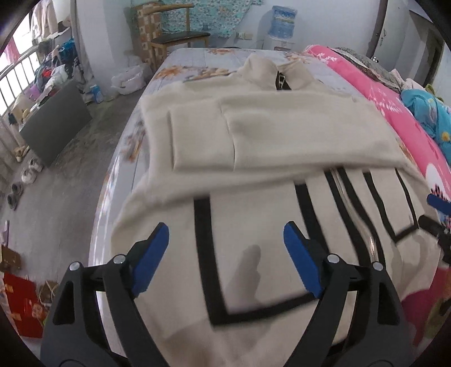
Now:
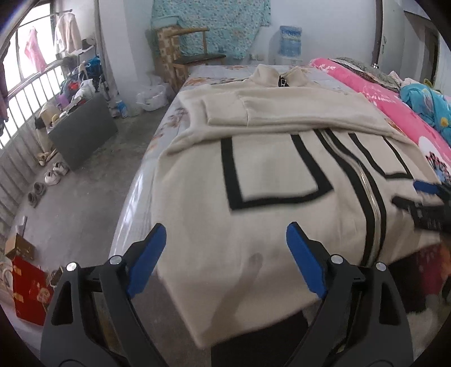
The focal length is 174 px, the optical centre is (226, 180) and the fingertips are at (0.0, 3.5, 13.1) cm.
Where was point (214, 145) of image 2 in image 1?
[185, 209]
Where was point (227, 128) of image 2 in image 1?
[203, 176]
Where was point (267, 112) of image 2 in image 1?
[264, 143]
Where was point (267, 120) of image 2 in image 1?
[262, 162]
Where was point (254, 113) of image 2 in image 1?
[245, 147]
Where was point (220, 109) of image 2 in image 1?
[195, 136]
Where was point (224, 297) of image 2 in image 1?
out of view
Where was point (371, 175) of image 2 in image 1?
[379, 241]
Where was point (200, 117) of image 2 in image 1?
[165, 154]
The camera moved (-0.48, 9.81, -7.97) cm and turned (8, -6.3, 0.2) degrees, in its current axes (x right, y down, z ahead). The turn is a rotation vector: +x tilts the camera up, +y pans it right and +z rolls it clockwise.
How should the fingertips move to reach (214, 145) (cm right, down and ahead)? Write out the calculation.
Same point in image 1: (185, 209)
Lens distortion: small
Without the rotation = (185, 209) rotated by (-8, 6.3, -0.2) degrees = (204, 234)
Disparity in y = 234 - 145 = 89 px
Pixels from centre = 234 - 180 = 54 px
Depth = (focal length * move down - pixels from centre * move ahead) / disparity = (174 * 9.81 - 54 * (-7.97)) / 89 = (1706.94 - (-430.38)) / 89 = 2137.32 / 89 = 24.0 cm
Right of the camera = (x - centre x) * depth / focal length = (214 - 226) * 24.0 / 174 = -1.7 cm
Down from the camera = (y - centre y) * depth / focal length = (145 - 180) * 24.0 / 174 = -4.8 cm
Offset = (right, down, depth) - fingertips = (-1.7, -4.8, 24.0) - (0.0, 3.5, 13.1) = (-1.7, -8.3, 10.9) cm
Between the fingers? no
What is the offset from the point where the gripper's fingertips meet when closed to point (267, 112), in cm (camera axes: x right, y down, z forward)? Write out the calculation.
Same point in image 1: (264, 143)
Lens distortion: too large to triangulate
Estimated depth ≈ 27.3 cm
Right of the camera ≈ 7.0 cm
Down from the camera ≈ -11.5 cm
Offset = (right, down, depth) - fingertips = (7.0, -11.5, 27.3) - (0.0, 3.5, 13.1) = (7.0, -15.0, 14.2) cm
Between the fingers? no
